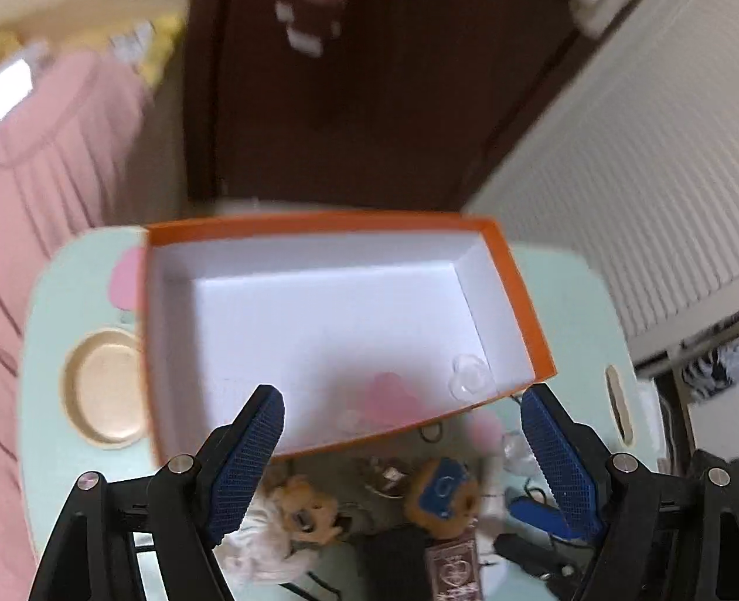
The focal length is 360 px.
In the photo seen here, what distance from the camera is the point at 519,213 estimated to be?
86.5cm

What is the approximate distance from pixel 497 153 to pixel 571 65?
31.3 centimetres

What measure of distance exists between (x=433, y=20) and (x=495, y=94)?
0.240m

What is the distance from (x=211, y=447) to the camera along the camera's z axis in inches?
3.13

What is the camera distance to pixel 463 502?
0.641 feet

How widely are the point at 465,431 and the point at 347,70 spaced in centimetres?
66.7

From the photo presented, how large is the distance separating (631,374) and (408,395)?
11.50 inches

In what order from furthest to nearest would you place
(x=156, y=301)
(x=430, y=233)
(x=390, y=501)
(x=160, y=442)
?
(x=430, y=233)
(x=390, y=501)
(x=156, y=301)
(x=160, y=442)

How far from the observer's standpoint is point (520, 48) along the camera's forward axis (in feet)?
1.823

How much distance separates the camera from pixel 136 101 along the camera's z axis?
39.5cm

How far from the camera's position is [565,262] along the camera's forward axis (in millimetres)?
368

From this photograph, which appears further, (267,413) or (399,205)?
(399,205)

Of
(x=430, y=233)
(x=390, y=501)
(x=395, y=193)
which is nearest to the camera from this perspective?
(x=390, y=501)

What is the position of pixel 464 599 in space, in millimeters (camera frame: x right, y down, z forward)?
(57, 199, 171)

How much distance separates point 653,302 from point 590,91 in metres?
0.481

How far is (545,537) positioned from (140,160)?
67.7cm

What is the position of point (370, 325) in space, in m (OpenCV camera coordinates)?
(0.000, 0.018, 0.259)

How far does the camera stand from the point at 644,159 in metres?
0.499

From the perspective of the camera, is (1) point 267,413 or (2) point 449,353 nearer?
(1) point 267,413

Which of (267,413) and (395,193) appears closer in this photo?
(267,413)

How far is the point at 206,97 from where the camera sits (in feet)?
1.966

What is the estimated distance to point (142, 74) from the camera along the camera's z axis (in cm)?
40.7

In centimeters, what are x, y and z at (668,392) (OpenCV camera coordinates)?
(58.5, 19.0, 51.2)
